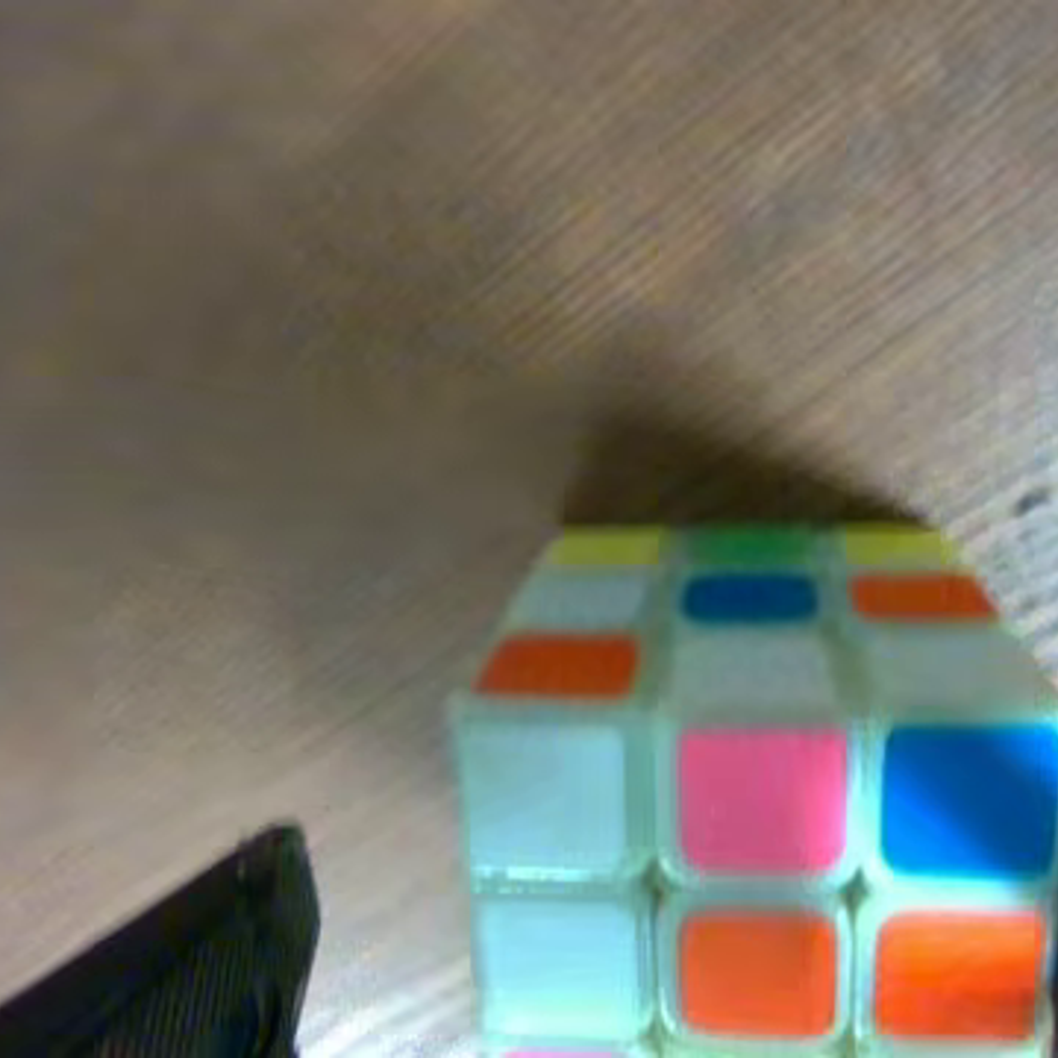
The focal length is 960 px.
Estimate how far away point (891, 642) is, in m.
0.10
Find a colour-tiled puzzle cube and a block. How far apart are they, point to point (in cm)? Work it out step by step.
Colour-tiled puzzle cube: at (765, 730), depth: about 8.3 cm
Block: at (562, 941), depth: about 8.9 cm
Difference across the image: about 2.8 cm
Depth difference = 8.9 - 8.3 = 0.6 cm
Total distance = sqrt(difference across the image^2 + depth difference^2) = sqrt(2.8^2 + 0.6^2) = 2.9 cm
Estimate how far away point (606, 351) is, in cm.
13.1
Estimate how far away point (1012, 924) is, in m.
0.09
